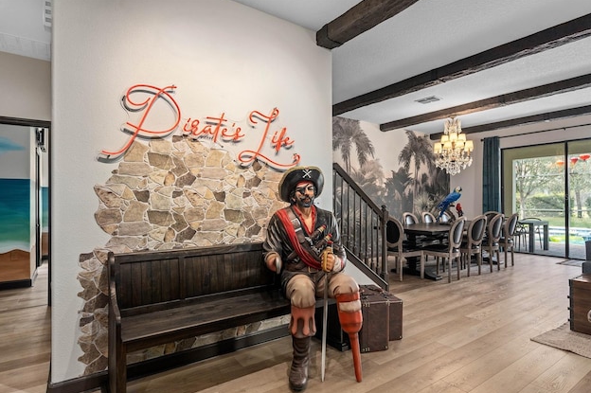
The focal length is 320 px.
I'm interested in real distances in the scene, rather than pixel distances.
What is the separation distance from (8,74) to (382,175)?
6.28 meters

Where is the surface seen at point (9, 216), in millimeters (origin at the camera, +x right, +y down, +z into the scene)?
(-4065, 283, 4620)

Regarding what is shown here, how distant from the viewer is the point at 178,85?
2538 millimetres

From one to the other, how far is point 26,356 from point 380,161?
21.2 ft

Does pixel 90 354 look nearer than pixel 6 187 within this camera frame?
Yes

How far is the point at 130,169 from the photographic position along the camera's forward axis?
236 cm

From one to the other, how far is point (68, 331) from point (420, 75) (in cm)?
476

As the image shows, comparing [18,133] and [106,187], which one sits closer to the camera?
[106,187]

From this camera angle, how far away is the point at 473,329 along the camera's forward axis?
3.13 meters

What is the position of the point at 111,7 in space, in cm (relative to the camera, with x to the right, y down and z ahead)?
(-130, -134, 230)

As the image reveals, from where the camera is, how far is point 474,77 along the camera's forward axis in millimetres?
4616

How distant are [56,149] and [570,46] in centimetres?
514

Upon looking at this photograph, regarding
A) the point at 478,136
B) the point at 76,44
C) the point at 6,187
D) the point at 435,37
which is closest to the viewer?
the point at 76,44

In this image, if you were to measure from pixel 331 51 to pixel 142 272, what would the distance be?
2.76 metres

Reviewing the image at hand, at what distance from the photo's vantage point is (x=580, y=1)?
2860 millimetres

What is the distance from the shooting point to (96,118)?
7.35 ft

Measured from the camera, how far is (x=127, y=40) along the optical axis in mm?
2351

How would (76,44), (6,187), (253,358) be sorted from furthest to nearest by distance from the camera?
(6,187) → (253,358) → (76,44)

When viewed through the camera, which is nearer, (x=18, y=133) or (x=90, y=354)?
(x=90, y=354)

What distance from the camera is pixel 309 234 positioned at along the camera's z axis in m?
2.45

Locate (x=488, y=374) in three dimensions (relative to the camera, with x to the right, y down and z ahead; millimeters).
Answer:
(1380, 1276, 2325)

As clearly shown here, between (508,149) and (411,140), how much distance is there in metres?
2.30

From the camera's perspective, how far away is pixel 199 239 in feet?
8.69
